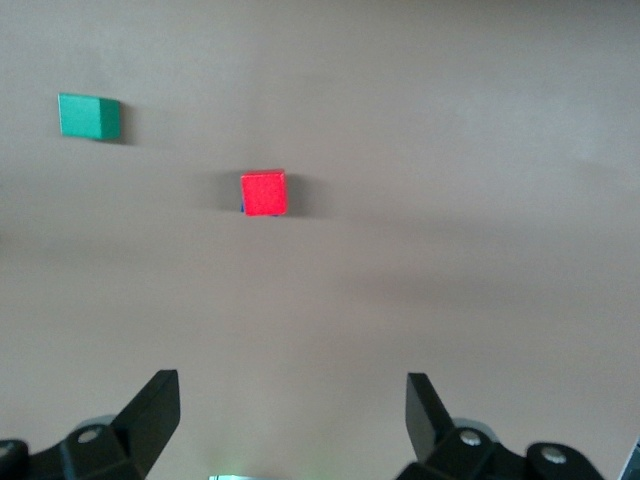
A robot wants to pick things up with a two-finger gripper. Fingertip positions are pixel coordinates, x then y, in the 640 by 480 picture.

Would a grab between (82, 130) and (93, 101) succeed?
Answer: No

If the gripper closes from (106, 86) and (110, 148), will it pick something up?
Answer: Yes

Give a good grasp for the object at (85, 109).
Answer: [[81, 88], [103, 144]]

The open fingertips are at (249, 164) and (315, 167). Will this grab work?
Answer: No

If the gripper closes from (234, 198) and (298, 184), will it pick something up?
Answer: Yes

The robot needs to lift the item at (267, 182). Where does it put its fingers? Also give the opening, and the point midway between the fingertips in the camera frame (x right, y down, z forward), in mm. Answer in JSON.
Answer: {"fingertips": [[238, 192], [294, 190]], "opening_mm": 75, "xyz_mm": [-75, -67, 521]}

